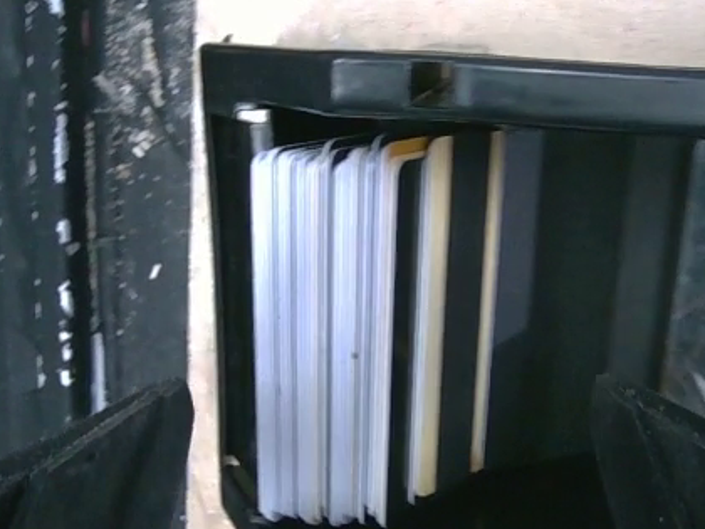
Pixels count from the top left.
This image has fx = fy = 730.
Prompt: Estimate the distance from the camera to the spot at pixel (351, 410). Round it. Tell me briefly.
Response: 16 cm, roughly.

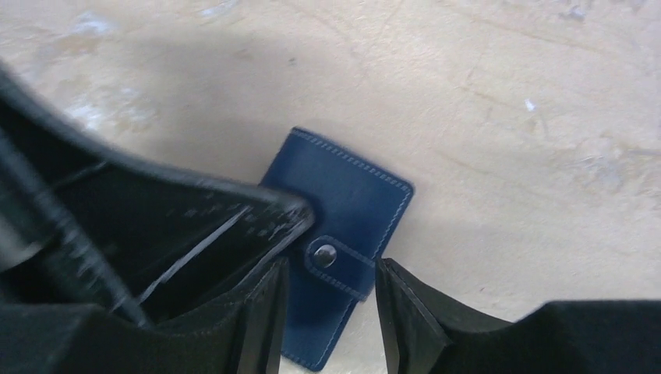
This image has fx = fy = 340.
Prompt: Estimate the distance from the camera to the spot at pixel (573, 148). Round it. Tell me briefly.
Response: 21 cm, roughly.

